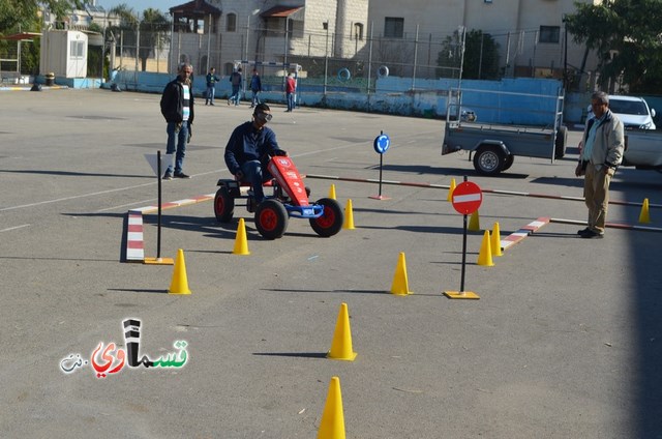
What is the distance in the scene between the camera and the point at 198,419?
5938 millimetres

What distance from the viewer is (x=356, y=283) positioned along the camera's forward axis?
10047 millimetres

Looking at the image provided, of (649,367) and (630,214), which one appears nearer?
(649,367)

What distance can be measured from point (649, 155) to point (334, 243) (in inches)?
484

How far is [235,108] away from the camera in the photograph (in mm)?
44438

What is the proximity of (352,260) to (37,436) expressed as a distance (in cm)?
604

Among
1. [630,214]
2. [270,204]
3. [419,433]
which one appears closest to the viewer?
[419,433]

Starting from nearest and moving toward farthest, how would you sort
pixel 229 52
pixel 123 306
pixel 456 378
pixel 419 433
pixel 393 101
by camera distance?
pixel 419 433 < pixel 456 378 < pixel 123 306 < pixel 393 101 < pixel 229 52

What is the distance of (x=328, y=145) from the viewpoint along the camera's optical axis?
89.5 ft

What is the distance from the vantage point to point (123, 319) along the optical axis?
26.4ft

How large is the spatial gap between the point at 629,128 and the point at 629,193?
2.45 meters

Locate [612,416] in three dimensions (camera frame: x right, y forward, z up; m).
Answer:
(1.81, 6.41, -1.26)

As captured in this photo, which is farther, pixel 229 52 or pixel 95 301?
pixel 229 52

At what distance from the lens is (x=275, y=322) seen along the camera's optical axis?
829cm

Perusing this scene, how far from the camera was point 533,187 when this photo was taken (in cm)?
2012

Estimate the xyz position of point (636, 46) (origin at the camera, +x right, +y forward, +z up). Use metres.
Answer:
(15.63, 51.16, 8.86)

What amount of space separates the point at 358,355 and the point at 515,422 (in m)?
1.60

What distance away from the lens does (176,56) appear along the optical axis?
2840 inches

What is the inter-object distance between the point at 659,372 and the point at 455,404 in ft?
6.22

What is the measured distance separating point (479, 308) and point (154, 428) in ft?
13.9

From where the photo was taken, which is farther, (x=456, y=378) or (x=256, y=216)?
(x=256, y=216)

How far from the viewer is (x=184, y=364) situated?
6.98 m

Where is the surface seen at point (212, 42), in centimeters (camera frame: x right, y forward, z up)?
(-920, 7775, 1370)
